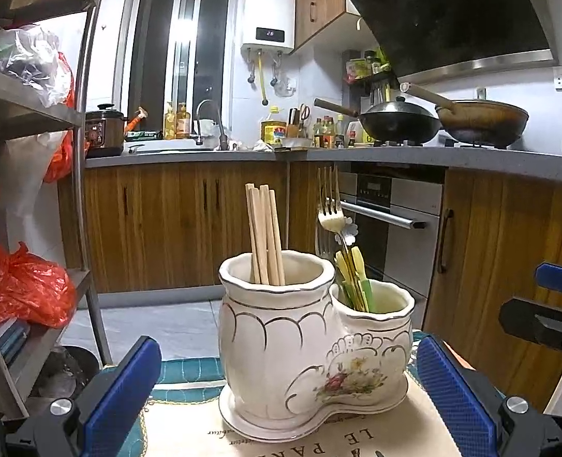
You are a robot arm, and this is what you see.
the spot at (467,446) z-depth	6 cm
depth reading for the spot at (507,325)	12 cm
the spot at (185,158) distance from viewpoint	148 cm
